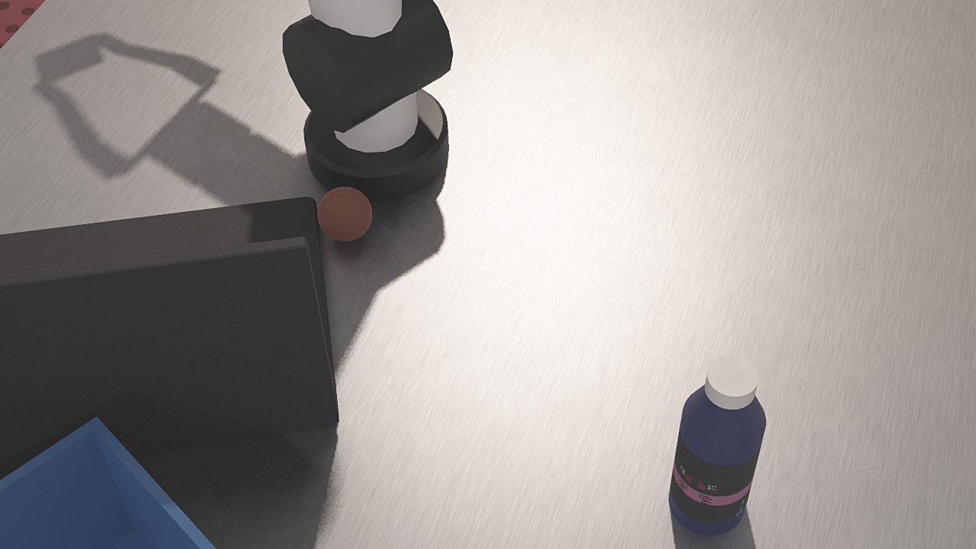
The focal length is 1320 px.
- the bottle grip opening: 0.050 m
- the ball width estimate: 0.042 m
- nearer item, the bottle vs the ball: the bottle
